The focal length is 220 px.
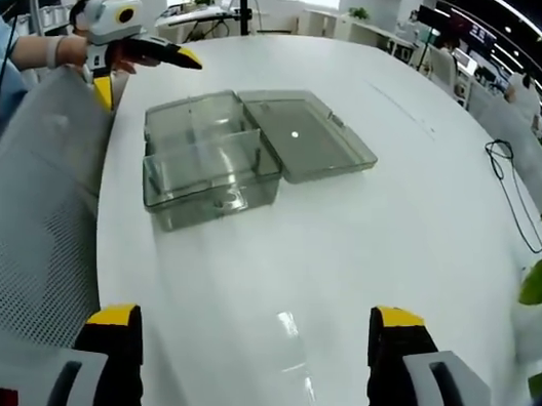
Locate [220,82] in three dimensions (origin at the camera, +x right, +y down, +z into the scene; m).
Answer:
(-0.094, -0.235, 0.366)

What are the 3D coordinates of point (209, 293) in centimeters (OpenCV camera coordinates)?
(-4.8, 7.2, 15.6)

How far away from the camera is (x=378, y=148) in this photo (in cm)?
28.3

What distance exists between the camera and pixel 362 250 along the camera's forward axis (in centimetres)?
18.9

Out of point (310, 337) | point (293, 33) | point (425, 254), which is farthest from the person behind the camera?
point (293, 33)

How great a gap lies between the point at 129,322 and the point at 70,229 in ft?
0.64

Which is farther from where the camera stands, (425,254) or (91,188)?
(91,188)

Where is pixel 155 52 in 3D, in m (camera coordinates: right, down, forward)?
(-0.163, -0.224, 0.227)

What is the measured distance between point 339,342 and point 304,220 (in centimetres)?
11.5

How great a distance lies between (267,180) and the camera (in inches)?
6.74

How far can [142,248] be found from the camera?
0.560ft

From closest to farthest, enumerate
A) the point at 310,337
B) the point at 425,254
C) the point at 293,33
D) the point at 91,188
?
1. the point at 310,337
2. the point at 425,254
3. the point at 91,188
4. the point at 293,33

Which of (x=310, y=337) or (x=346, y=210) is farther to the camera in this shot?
(x=346, y=210)

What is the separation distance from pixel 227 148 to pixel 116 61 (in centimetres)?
25.9

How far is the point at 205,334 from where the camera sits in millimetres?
137

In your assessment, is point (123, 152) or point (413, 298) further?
point (123, 152)

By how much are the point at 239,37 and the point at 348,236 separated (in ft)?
2.70

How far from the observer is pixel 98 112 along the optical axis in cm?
26.3

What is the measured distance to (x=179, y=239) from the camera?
0.18 m

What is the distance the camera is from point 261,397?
0.365ft

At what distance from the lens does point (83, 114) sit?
23.0 centimetres

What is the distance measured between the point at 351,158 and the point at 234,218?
0.14m

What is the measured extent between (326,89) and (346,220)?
30.1cm
